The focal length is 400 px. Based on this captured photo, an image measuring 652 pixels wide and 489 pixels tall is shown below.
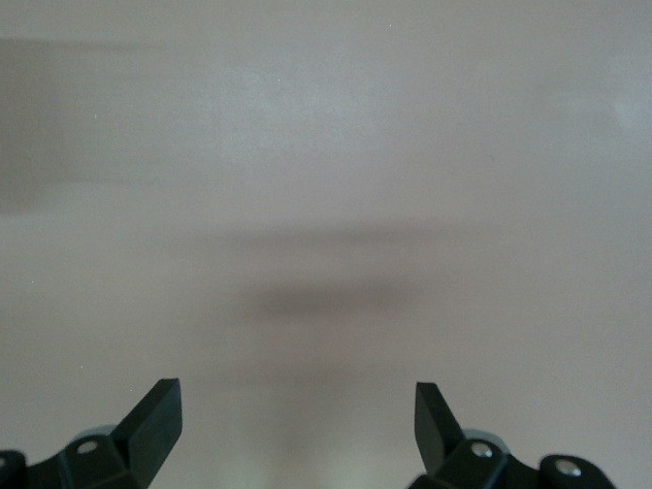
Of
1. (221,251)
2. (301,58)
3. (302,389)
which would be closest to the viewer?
(301,58)

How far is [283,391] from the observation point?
2.001 ft

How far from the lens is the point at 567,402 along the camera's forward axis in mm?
641

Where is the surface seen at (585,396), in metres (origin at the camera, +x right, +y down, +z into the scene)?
(0.422, 0.248, 0.640)

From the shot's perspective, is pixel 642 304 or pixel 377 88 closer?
pixel 377 88

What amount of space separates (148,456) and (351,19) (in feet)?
1.751

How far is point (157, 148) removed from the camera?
530 mm

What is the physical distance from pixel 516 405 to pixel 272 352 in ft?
1.316

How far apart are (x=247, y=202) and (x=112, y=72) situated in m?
0.235

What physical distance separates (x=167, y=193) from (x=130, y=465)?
0.472 metres

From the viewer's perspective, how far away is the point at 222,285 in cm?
57.2

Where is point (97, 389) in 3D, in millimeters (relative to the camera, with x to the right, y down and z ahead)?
(-342, 217, 593)

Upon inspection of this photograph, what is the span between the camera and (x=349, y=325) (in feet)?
1.951

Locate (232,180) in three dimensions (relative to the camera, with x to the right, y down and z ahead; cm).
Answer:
(-12.7, -8.8, 54.4)

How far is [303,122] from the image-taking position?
1.751 ft

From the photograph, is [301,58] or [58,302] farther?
[58,302]

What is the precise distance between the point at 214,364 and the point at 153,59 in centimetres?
42.9

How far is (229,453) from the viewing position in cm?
62.7

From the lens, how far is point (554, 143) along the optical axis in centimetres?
55.6

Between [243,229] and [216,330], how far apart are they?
0.157 meters

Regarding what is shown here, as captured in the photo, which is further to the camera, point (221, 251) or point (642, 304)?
point (642, 304)

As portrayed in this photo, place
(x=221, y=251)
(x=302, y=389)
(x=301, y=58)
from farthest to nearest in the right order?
(x=302, y=389) > (x=221, y=251) > (x=301, y=58)

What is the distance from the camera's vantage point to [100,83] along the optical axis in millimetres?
511
